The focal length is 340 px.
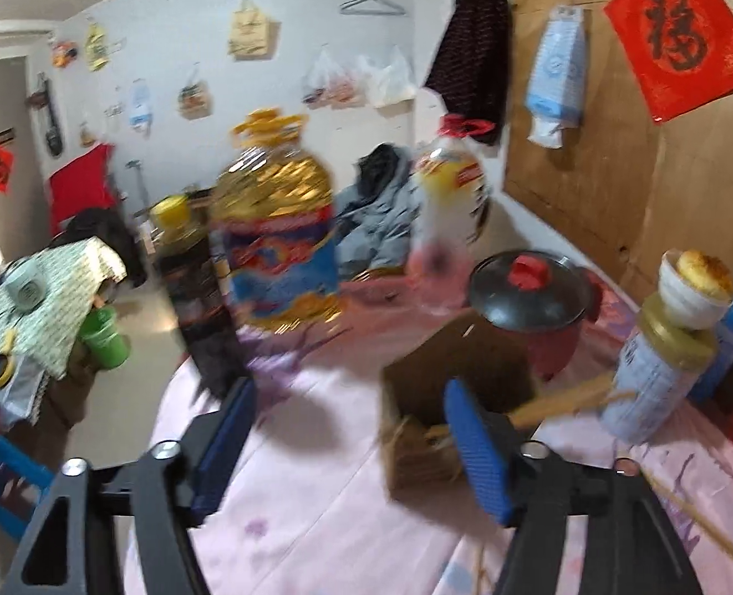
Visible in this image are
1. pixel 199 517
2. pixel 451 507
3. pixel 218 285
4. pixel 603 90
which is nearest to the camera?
pixel 199 517

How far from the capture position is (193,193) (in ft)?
7.08

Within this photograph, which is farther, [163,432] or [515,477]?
[163,432]

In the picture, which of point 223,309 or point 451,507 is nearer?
point 451,507

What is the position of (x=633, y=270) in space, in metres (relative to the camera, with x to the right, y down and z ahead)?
(0.614, -0.061, 0.605)

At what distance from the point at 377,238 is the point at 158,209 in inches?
30.44

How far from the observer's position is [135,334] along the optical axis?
160.8 centimetres

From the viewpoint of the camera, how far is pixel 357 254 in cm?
102.2

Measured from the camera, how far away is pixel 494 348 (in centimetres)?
28.2

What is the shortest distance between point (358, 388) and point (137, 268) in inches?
85.42

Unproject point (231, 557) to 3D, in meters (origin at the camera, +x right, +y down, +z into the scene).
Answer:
(-0.133, 0.265, 0.251)

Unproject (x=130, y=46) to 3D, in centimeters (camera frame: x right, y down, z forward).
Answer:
(-163.5, -176.9, 145.4)

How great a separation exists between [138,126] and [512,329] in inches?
104.04

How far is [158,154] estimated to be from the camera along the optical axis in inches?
78.36

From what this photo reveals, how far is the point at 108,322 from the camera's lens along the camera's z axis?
1.32 m

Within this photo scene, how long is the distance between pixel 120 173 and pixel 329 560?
2791 mm

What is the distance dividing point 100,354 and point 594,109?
2.17 metres

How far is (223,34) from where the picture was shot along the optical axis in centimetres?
160.1

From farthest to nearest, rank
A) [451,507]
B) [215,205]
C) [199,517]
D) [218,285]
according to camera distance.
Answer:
1. [215,205]
2. [218,285]
3. [451,507]
4. [199,517]

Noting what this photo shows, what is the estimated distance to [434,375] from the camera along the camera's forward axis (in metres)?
0.28

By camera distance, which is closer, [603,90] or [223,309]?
[223,309]

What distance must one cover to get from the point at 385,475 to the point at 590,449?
27.3 centimetres

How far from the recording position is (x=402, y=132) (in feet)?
7.35
